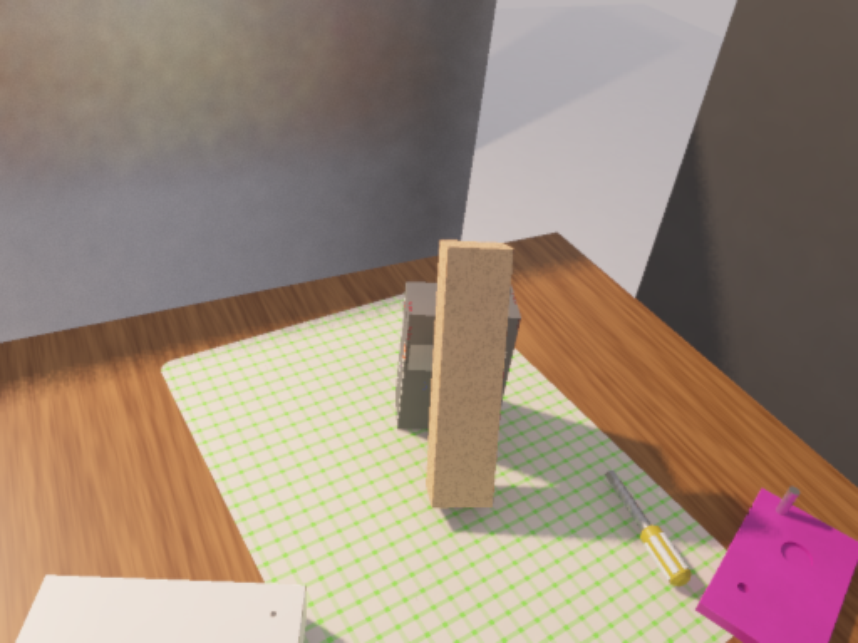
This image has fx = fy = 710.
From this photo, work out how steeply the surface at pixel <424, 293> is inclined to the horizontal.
0°.
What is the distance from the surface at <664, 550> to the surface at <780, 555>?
9 cm.
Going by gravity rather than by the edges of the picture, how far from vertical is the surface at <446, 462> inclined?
25°.
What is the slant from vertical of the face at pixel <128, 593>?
90°.
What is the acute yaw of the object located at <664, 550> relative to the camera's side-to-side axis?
70°.
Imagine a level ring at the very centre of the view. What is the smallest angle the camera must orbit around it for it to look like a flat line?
38°.
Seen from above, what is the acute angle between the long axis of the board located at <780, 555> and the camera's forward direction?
35°.
